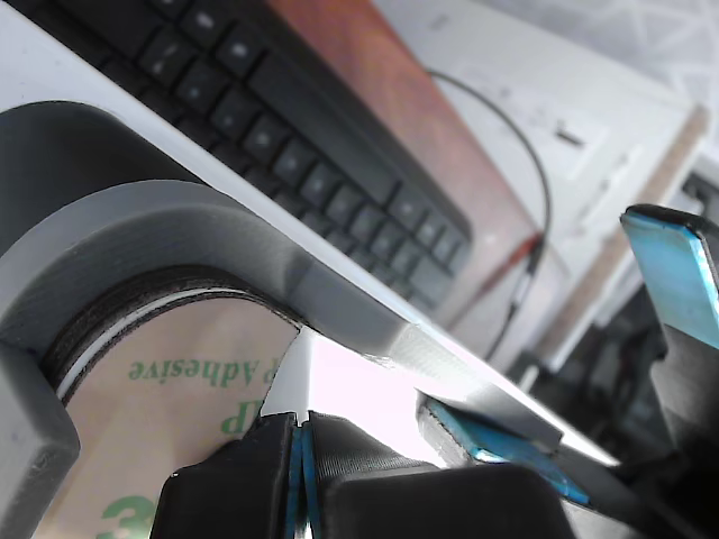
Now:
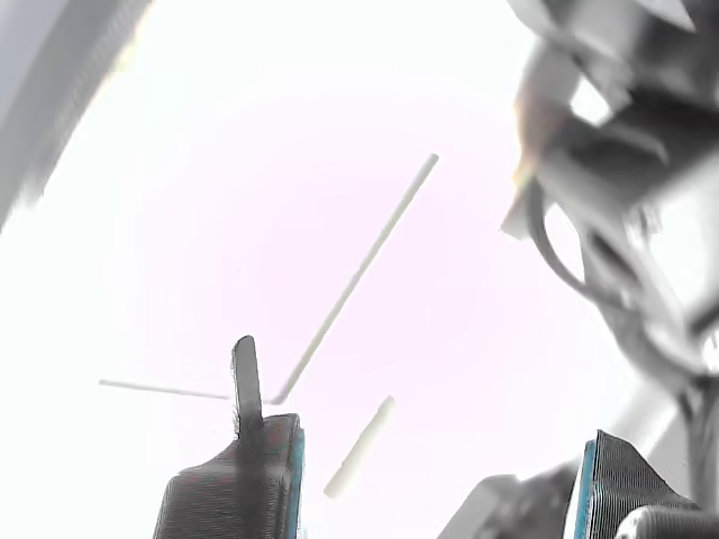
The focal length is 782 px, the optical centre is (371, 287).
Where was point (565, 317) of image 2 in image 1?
out of view
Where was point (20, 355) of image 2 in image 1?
out of view
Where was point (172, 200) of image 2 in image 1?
out of view
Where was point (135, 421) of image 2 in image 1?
out of view
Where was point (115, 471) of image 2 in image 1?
out of view
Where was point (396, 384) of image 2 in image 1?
out of view
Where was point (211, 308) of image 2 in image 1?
out of view
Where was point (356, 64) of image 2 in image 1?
out of view
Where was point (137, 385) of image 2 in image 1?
out of view
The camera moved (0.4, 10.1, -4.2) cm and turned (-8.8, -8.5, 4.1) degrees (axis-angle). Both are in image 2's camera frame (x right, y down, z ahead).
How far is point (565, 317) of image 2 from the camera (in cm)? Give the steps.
Match in image 1: out of view, so can't triangulate
Depth by eye ≈ 35.4 cm
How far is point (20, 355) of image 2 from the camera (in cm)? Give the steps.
Match in image 1: out of view, so can't triangulate
Depth by eye ≈ 17.8 cm
